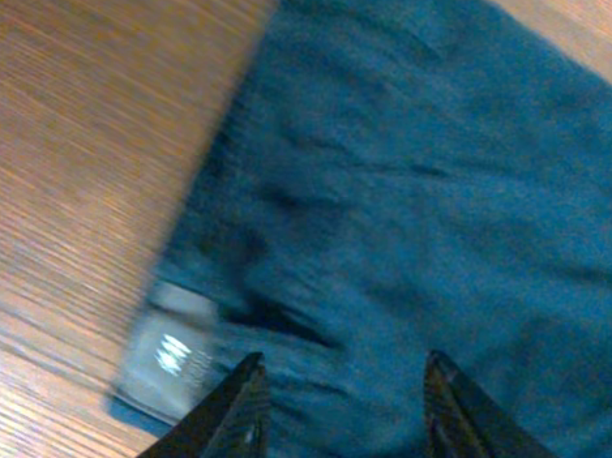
Can you confirm the jaws are lined up with the navy cloth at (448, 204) to within 2.1 cm?
[A] No
[B] Yes
Answer: A
